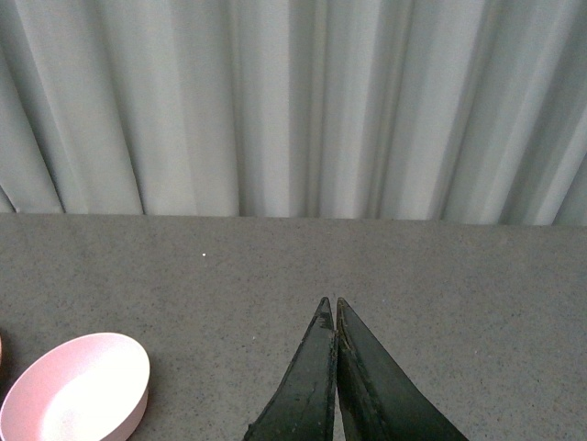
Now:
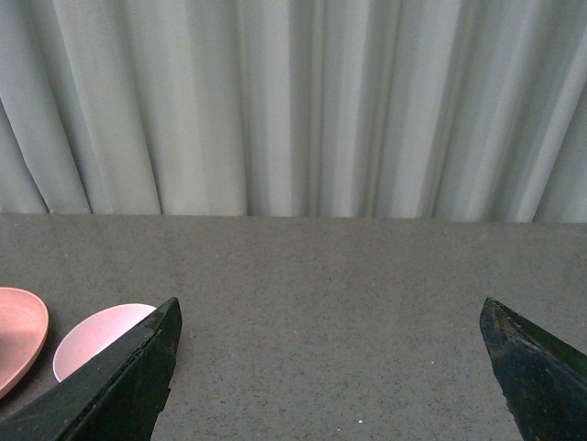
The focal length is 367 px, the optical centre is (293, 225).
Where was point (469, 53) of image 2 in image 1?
[493, 35]
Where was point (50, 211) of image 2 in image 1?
[17, 210]
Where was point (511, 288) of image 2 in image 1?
[537, 304]
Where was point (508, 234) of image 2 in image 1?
[528, 240]
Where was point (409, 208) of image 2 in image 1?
[419, 208]
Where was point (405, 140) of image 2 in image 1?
[418, 133]
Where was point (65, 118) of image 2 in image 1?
[28, 104]
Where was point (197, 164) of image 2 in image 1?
[183, 159]
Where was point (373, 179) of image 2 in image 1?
[380, 176]
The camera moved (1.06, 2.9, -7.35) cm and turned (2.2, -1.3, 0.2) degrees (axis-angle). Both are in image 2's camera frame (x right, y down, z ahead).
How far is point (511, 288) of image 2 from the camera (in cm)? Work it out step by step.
Same point in image 1: (537, 304)
Lens distortion: small
With the camera's turn undone = (537, 304) rotated by (-2.2, 1.3, -0.2) degrees = (552, 319)
Disparity in x = 552 − 511 = 41 px
Pixels from centre = 552 − 293 = 259 px
Depth = (focal length × move right − pixels from centre × move ahead) ÷ disparity = (367 × 1.06 − 259 × (-7.35)) ÷ 41 = (389.02 − (-1903.65)) ÷ 41 = 2292.67 ÷ 41 = 55.9 cm
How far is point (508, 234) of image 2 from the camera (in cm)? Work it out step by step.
Same point in image 1: (528, 240)
Lens distortion: small
With the camera's turn undone = (528, 240) rotated by (-2.2, 1.3, -0.2) degrees = (541, 254)
Disparity in x = 541 − 508 = 33 px
Pixels from centre = 541 − 293 = 248 px
Depth = (focal length × move right − pixels from centre × move ahead) ÷ disparity = (367 × 1.06 − 248 × (-7.35)) ÷ 33 = (389.02 − (-1822.8)) ÷ 33 = 2211.82 ÷ 33 = 67.0 cm
